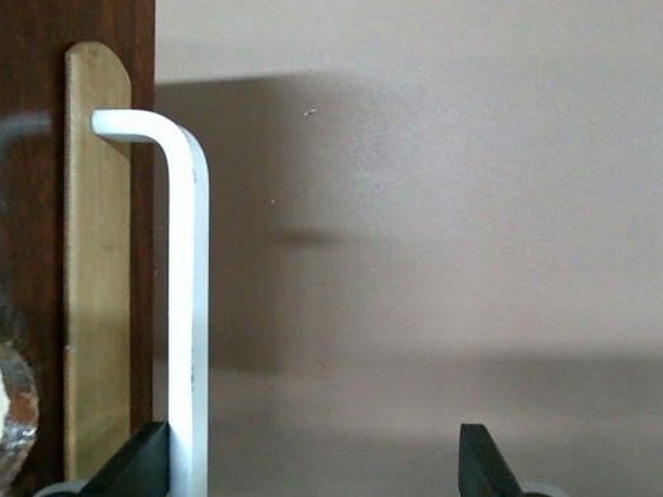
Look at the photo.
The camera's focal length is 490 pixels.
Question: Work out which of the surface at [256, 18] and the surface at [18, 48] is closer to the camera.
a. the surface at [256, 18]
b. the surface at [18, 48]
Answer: b. the surface at [18, 48]

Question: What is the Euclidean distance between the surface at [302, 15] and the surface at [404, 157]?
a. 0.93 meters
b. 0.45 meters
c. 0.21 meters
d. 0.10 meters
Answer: d. 0.10 meters

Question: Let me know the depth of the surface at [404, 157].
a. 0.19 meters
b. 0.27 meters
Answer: b. 0.27 meters

